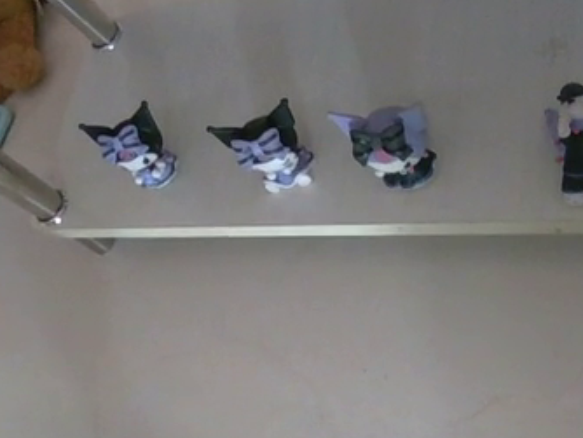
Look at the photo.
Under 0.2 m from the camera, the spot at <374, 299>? no
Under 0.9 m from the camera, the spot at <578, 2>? yes
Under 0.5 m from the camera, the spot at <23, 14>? no
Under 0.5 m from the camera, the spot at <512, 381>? yes
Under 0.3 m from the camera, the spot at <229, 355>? no
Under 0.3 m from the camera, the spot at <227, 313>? no
